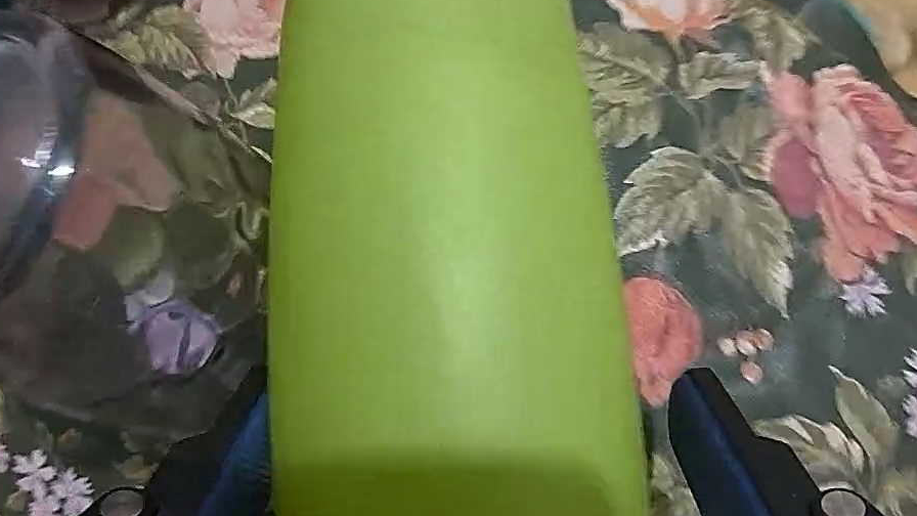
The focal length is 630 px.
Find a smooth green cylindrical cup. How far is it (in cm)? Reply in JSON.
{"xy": [454, 320], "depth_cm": 8.1}
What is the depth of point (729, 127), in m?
0.155
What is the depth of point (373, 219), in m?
0.086
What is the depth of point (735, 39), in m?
0.163
